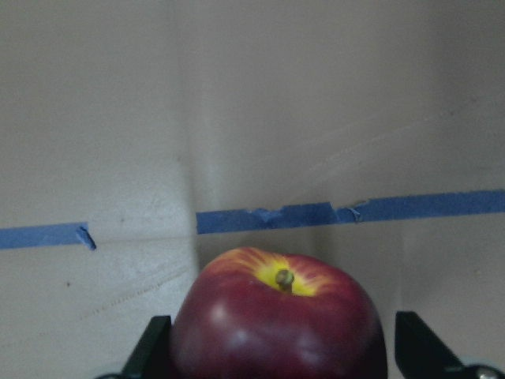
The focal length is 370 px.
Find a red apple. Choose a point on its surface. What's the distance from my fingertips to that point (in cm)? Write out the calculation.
Where the fingertips would meet: pixel (281, 321), depth: about 16.0 cm
Red apple: pixel (263, 313), depth: about 11.8 cm
Ahead = object depth - fingertip depth = 11.8 - 16.0 = -4.2 cm
Right of the fingertips: about -0.9 cm
Down from the fingertips: about -1.8 cm
Distance = sqrt(ahead^2 + right^2 + down^2) = sqrt((-4.2)^2 + (-0.9)^2 + (-1.8)^2) = 4.7 cm
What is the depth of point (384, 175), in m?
0.154
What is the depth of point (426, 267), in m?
0.158
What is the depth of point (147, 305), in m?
0.171
